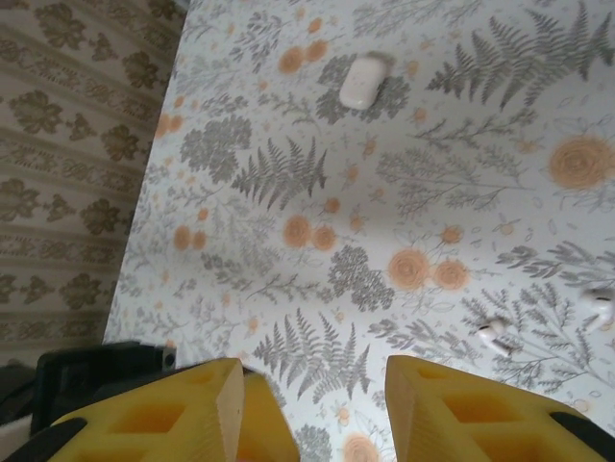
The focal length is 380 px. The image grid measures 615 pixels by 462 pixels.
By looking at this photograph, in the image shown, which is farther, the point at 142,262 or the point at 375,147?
the point at 142,262

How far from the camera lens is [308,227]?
1.491 ft

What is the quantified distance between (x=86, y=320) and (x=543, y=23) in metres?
0.819

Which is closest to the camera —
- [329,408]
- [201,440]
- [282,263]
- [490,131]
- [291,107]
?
[201,440]

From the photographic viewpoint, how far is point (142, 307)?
1.999 feet

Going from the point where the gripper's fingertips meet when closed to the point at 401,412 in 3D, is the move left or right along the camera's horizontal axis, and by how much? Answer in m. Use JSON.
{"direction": "right", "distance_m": 0.019}

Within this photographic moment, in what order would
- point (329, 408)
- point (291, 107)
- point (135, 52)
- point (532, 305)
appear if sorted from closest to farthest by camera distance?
1. point (532, 305)
2. point (329, 408)
3. point (291, 107)
4. point (135, 52)

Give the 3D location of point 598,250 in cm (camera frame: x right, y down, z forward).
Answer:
(23.1, 1.6, 29.8)

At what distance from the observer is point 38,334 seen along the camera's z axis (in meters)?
0.642

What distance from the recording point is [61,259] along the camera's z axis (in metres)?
0.650

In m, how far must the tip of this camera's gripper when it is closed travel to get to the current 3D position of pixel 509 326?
0.291

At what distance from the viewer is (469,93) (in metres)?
0.373

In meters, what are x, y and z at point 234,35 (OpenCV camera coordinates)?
(-0.119, -0.309, 0.589)

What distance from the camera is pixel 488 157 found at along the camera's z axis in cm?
35.4

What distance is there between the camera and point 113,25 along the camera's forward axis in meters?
0.647

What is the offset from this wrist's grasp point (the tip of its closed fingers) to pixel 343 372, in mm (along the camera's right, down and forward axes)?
(34, 115, 307)

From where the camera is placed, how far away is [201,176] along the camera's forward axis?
1.900 ft

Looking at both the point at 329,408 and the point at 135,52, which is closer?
the point at 329,408

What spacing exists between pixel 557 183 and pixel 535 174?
0.062 feet

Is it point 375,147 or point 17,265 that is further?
point 17,265

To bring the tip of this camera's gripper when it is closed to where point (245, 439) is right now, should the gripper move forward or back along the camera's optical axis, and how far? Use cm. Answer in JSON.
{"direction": "forward", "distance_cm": 2.7}

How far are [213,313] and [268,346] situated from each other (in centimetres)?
10.5

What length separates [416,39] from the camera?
0.415 m

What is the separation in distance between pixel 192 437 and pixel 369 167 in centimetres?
38.7

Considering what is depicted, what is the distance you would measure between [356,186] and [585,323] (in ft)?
0.807

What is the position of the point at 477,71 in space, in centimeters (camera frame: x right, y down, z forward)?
(16.7, -15.9, 37.2)

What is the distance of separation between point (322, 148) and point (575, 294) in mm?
298
